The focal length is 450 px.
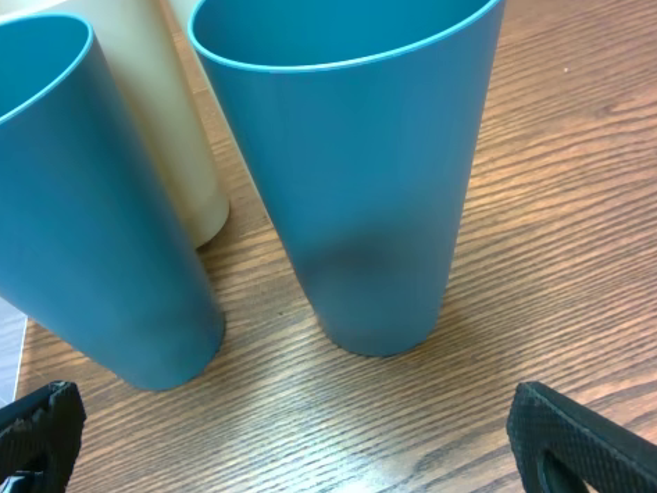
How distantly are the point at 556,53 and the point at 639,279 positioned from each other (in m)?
0.23

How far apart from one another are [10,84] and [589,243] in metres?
0.30

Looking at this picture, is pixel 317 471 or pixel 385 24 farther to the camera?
pixel 317 471

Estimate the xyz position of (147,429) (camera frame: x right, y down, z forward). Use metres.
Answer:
(-0.093, 0.094, 0.223)

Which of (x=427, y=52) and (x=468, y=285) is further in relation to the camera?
(x=468, y=285)

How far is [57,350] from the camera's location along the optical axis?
0.26m

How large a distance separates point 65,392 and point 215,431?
14.7cm

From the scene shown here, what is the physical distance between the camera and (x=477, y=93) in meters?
0.13

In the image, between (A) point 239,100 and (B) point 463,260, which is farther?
(B) point 463,260

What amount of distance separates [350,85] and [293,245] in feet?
0.27

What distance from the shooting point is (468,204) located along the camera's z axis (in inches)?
11.55

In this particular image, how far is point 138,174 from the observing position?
161 millimetres

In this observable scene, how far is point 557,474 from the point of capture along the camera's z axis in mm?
86

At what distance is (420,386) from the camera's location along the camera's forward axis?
223 mm

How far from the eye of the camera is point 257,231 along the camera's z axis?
0.993 ft

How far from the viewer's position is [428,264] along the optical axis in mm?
177

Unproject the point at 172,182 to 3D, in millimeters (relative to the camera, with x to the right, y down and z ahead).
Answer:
(-93, -38, 261)

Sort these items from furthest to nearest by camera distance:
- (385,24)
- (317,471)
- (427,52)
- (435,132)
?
(317,471) > (385,24) > (435,132) > (427,52)

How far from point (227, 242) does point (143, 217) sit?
0.14 metres

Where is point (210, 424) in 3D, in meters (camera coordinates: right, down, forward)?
(-0.059, 0.089, 0.221)

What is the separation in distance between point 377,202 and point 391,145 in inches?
0.84

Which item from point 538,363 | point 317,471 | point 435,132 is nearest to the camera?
point 435,132

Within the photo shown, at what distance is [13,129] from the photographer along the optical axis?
0.367 feet
